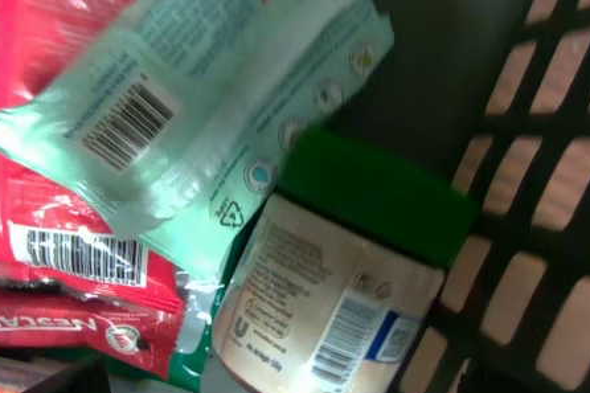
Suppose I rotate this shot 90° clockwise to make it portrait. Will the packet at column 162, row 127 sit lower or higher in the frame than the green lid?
Higher.
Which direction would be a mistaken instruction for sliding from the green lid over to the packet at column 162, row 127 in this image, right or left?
Right.
